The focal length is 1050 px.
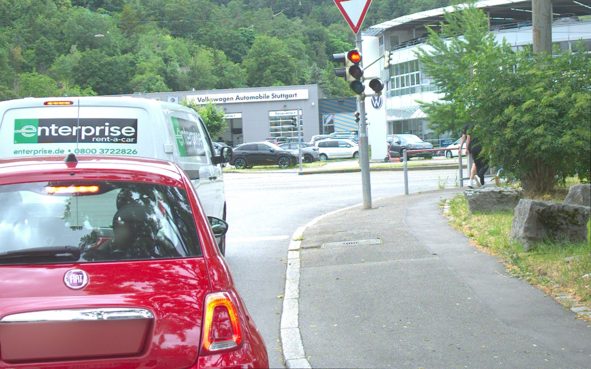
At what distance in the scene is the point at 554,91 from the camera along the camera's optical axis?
60.0 ft

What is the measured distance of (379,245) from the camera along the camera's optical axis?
43.8 feet

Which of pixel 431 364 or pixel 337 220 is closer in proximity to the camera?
pixel 431 364

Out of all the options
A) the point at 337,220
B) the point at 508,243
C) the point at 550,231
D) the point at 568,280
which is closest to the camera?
the point at 568,280

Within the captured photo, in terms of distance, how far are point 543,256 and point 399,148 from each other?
170 feet

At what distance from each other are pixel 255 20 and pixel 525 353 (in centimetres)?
3061

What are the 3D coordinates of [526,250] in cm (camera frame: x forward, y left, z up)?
(1113, -246, -73)

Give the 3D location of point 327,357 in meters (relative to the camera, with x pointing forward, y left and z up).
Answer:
(7.33, -0.24, -1.22)

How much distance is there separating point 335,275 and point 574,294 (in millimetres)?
2788

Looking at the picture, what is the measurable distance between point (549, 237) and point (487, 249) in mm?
1361

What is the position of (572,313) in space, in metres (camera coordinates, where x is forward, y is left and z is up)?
(8.47, -2.24, -1.06)

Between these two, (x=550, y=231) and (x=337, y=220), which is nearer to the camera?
(x=550, y=231)

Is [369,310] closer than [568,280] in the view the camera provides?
Yes

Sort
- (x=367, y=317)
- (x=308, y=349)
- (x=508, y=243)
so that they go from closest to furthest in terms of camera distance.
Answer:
(x=308, y=349), (x=367, y=317), (x=508, y=243)

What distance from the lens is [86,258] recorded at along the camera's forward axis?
20.0ft

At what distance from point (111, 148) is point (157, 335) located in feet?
17.0

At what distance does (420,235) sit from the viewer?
14.2 m

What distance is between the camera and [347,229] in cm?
1586

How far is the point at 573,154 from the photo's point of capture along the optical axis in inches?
696

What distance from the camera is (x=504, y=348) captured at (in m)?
7.30

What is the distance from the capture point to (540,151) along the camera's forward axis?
17.8 metres

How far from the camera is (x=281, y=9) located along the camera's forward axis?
122 feet

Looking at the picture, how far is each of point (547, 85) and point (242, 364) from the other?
15104 mm
